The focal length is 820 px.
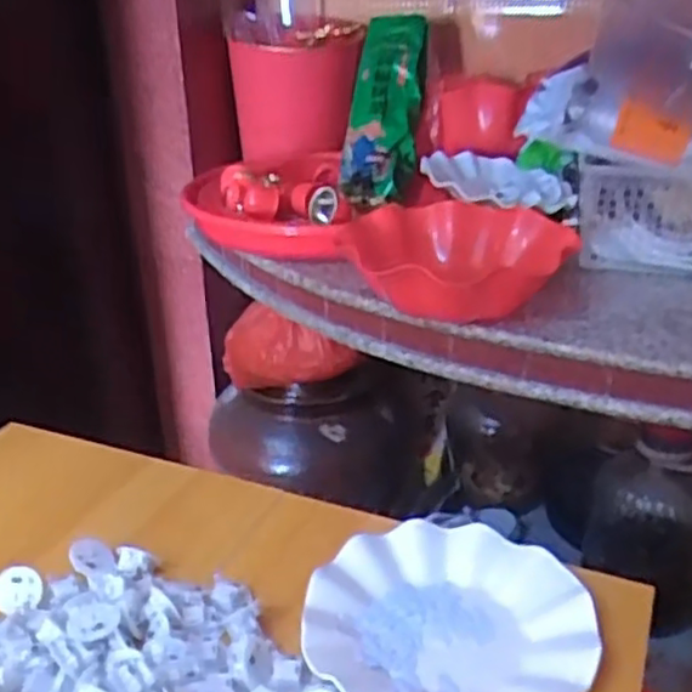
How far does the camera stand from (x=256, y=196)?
0.98 m

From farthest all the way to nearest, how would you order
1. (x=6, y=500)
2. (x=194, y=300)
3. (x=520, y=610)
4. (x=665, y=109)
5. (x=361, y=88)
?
(x=194, y=300), (x=361, y=88), (x=665, y=109), (x=6, y=500), (x=520, y=610)

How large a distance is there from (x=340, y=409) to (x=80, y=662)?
69.4 centimetres

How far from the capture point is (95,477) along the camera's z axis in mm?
710

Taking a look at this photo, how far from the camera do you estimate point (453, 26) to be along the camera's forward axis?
45.56 inches

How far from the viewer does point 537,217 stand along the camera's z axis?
2.866 ft

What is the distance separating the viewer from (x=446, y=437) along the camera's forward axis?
4.653ft

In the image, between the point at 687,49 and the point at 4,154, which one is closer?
the point at 687,49

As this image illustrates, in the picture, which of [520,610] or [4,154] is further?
[4,154]

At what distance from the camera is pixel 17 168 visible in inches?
44.70

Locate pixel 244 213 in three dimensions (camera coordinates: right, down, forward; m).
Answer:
(-0.117, -0.152, 0.947)

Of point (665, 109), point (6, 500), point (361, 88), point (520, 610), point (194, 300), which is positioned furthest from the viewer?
point (194, 300)

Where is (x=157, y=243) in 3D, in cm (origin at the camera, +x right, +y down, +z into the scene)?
(-28.1, -15.2, 121.8)

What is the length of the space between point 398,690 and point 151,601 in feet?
0.57

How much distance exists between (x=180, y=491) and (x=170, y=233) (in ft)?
1.98

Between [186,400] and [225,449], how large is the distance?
0.471 ft

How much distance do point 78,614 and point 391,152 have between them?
68.6 cm

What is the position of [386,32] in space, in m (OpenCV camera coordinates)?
(0.051, -0.400, 1.066)

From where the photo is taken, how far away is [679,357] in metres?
0.71

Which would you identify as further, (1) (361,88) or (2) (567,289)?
(1) (361,88)

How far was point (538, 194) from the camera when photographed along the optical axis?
94.5cm

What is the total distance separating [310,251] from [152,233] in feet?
1.28

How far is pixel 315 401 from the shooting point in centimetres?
113.7
